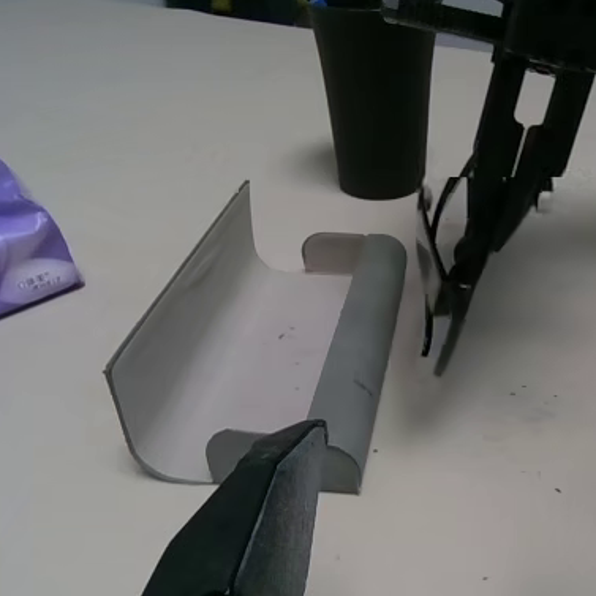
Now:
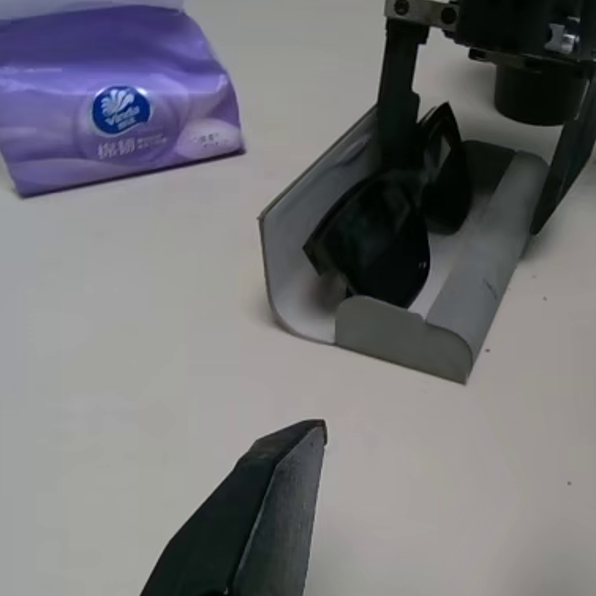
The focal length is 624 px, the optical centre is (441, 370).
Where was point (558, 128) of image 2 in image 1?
[412, 198]
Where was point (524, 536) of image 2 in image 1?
out of view
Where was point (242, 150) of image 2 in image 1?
[80, 283]
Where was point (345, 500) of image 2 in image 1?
out of view
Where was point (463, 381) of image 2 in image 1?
[357, 491]
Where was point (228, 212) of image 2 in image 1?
[72, 356]
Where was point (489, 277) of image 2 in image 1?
[361, 376]
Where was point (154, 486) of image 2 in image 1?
out of view
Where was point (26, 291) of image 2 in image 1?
out of view
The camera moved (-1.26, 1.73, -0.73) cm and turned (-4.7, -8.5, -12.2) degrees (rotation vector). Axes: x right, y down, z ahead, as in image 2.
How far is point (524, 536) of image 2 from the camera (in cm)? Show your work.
Match in image 1: out of view, so can't triangulate
Estimated depth ~ 19.6 cm
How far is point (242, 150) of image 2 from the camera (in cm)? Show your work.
Match in image 1: (80, 283)
Lens distortion: small
With the camera's turn undone = (80, 283) rotated by (4.7, 8.5, 12.2) degrees = (218, 176)
Shift in y = 176 - 150 = 26 px
Pixels from centre = 176 - 370 = -194 px
Depth = (focal length * move down - pixels from centre * move ahead) / shift = (624 * 1.73 - (-194) * (-0.73)) / 26 = (1079.52 - 141.62) / 26 = 937.9 / 26 = 36.1 cm
